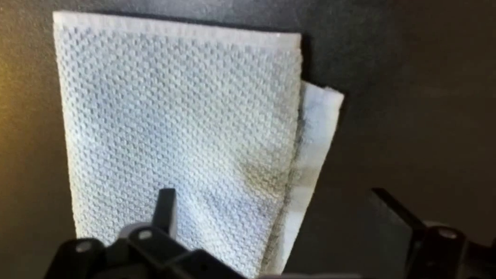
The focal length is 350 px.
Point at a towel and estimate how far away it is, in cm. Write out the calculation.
Location: (181, 90)
Opposite edges: (65, 134), (323, 160)
Apparent span = √((323 − 65)² + (160 − 134)²) = 259 px
Real span ≈ 16.1 cm
Depth = focal length × real span ÷ apparent span = 350 × 16.1 ÷ 259 = 21.8 cm
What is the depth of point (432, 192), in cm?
21.0
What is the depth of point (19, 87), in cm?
25.2
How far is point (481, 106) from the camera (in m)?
0.182
